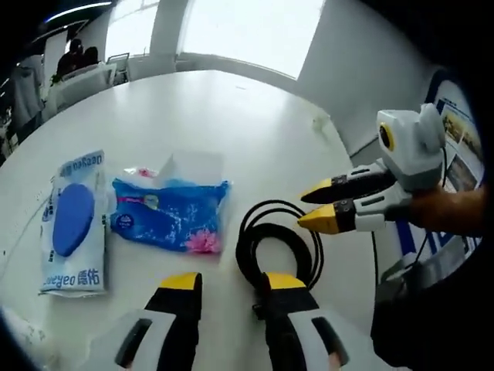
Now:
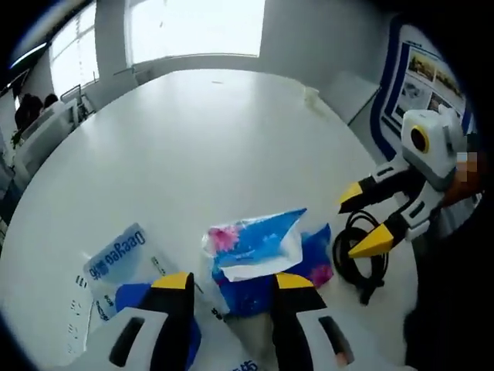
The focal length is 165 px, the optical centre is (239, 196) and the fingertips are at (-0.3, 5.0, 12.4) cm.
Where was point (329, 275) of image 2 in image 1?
[209, 246]
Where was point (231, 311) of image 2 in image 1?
[111, 220]
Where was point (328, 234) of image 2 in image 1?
[221, 195]
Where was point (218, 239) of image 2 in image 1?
[141, 175]
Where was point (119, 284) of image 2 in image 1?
[70, 183]
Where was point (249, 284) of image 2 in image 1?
[137, 207]
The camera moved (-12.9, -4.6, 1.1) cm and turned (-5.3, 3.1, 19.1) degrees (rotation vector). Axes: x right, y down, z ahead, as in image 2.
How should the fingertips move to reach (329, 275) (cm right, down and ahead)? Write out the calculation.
In image 1: (209, 246)
Lens distortion: too large to triangulate
Depth ≈ 15.3 cm
Right of the camera ≈ 10.4 cm
Down from the camera ≈ 9.1 cm
Offset = (right, down, depth) - fingertips = (10.4, 9.1, 15.3) - (-0.3, 5.0, 12.4) = (10.7, 4.1, 2.9) cm
Would the fingertips close on that exact spot? no
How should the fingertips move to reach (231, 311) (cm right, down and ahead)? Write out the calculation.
In image 1: (111, 220)
Lens distortion: too large to triangulate
Depth ≈ 13.3 cm
Right of the camera ≈ -0.8 cm
Down from the camera ≈ 11.2 cm
Offset = (right, down, depth) - fingertips = (-0.8, 11.2, 13.3) - (-0.3, 5.0, 12.4) = (-0.5, 6.2, 0.9) cm
Would the fingertips close on that exact spot? no
